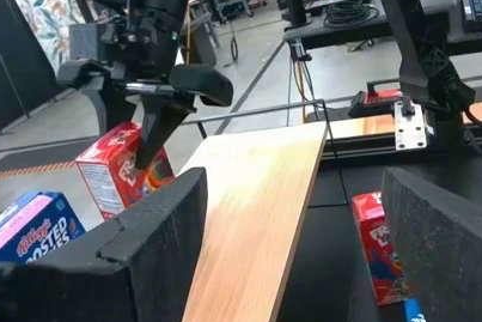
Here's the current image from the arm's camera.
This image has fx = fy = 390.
(1) Which way — right or left — should the gripper move to line up with the red box at pixel column 389, row 279?
Solution: right
(2) Is 40 centimetres forward too short, in the sense that the gripper's fingertips would stop short of the red box at pixel column 389, row 279?
Solution: nope
(3) In which vertical direction, as seen in the image, should the gripper move to get closer to the red box at pixel column 389, row 279?
Solution: down
